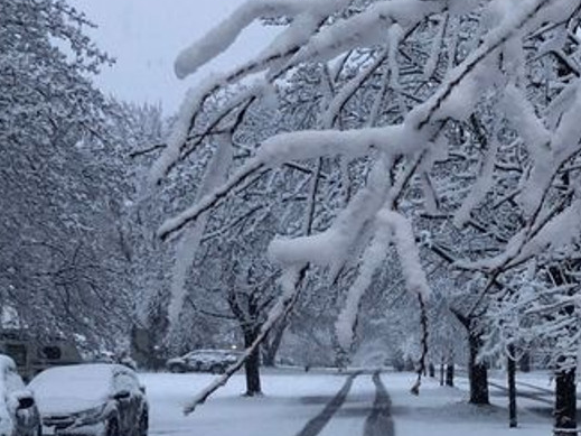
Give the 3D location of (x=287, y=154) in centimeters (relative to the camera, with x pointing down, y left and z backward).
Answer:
(-15, 1, -292)

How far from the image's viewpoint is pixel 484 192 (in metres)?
3.23

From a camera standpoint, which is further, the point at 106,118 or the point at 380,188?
the point at 106,118

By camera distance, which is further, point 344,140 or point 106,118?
point 106,118

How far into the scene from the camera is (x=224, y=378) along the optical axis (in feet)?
9.29

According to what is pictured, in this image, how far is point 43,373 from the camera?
72.6ft

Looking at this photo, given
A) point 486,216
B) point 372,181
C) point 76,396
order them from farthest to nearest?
point 76,396
point 486,216
point 372,181

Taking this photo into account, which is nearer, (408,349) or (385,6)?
(385,6)

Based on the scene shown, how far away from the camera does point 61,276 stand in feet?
85.3

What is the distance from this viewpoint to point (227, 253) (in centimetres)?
2115

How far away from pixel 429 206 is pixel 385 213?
2.40 feet

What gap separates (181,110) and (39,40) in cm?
2286

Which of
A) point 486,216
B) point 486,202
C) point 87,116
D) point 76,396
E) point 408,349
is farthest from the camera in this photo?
point 408,349

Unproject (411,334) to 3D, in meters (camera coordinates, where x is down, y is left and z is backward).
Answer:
(4.41, -4.58, -46.70)

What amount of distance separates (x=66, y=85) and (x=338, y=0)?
860 inches

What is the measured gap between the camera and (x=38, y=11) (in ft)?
83.6

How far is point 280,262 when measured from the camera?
2.72 m

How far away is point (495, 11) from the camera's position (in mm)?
3115

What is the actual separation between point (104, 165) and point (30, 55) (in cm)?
252

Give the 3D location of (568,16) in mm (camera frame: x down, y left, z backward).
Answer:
(-521, -716, -3157)

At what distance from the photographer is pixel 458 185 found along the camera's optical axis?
14.0 m

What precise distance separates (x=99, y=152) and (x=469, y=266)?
22297 mm

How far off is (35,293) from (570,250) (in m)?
20.8
